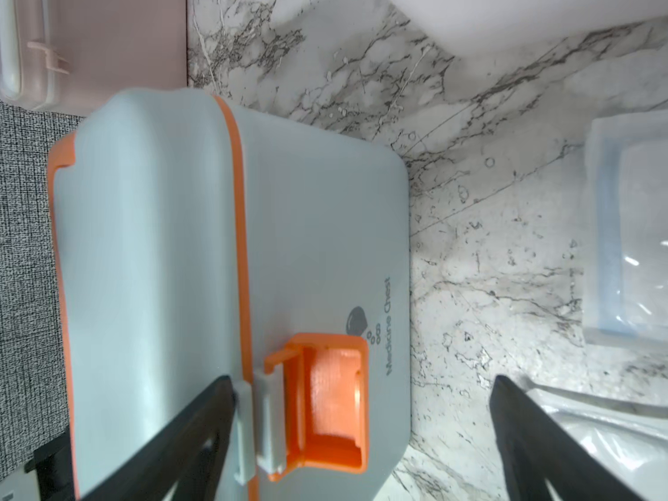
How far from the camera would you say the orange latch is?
4.2in.
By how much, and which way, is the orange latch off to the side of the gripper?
0.6in to the left.
